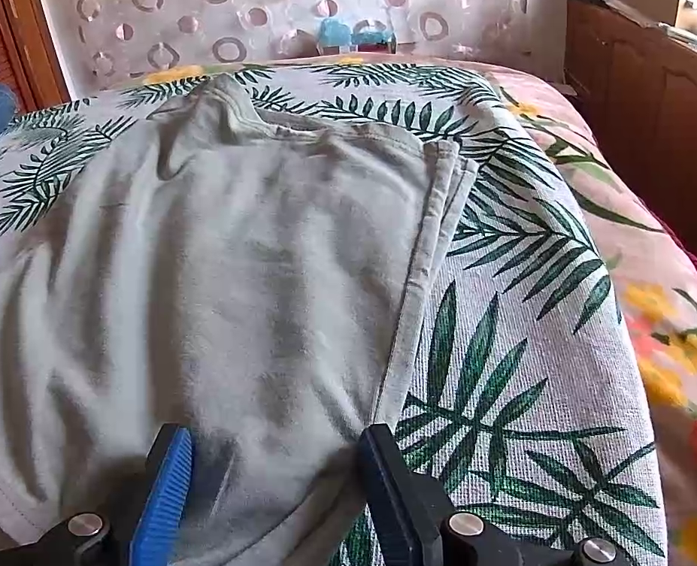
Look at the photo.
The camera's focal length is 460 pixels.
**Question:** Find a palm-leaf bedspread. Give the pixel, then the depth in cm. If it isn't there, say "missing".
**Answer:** column 519, row 379, 16 centimetres

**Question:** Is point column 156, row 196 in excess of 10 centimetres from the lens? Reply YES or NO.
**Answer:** YES.

